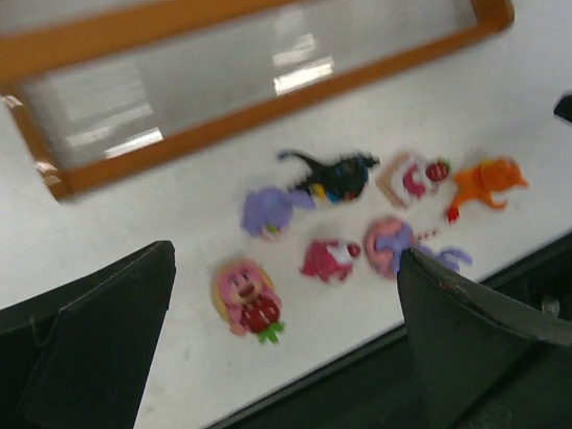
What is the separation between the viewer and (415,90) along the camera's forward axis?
43.8 centimetres

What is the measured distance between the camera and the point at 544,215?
50.0 centimetres

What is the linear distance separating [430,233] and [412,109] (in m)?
0.136

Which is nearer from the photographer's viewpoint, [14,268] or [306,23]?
[14,268]

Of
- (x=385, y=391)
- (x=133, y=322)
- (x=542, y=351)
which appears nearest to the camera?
(x=542, y=351)

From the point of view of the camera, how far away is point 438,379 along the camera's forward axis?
10.6 centimetres

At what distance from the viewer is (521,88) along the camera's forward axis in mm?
489

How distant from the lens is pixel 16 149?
1.037ft

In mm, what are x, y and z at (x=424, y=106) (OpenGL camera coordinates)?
(151, 118, -442)

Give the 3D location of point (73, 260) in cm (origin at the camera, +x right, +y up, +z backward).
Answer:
(-16.7, -3.6, -32.9)

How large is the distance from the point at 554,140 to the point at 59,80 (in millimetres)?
552

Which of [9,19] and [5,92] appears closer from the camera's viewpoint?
[5,92]

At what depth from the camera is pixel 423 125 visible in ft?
1.447

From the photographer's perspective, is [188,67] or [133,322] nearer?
[133,322]

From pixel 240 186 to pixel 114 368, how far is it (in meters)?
0.277

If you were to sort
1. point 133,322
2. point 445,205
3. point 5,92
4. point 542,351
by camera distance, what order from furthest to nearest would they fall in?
point 445,205
point 5,92
point 133,322
point 542,351

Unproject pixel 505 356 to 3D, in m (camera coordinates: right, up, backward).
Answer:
(0.039, -0.025, -0.071)

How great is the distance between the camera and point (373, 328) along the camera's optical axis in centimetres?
41.8

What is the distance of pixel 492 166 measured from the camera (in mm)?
412

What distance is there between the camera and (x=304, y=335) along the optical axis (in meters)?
0.393

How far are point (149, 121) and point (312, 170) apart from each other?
0.152m

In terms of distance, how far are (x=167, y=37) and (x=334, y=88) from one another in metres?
0.210

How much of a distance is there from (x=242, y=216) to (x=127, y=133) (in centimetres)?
11.9
